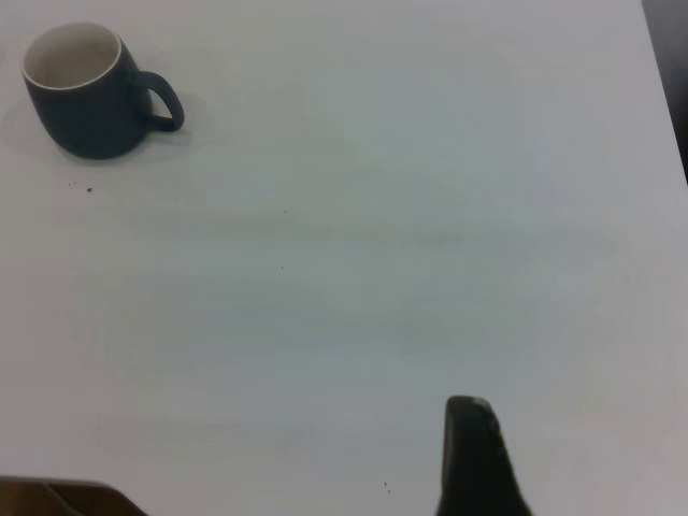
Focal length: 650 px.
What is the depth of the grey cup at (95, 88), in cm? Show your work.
Real span ~ 9.0 cm
Edge pixels: (38, 114), (138, 69)
Apparent span = sqrt((138 - 38)**2 + (114 - 69)**2) = 110 px
Depth = focal length * real span / apparent span = 650 * 9.0 / 110 = 53.2 cm
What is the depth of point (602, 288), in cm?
51.5
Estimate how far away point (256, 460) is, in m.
0.456
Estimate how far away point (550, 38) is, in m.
0.653
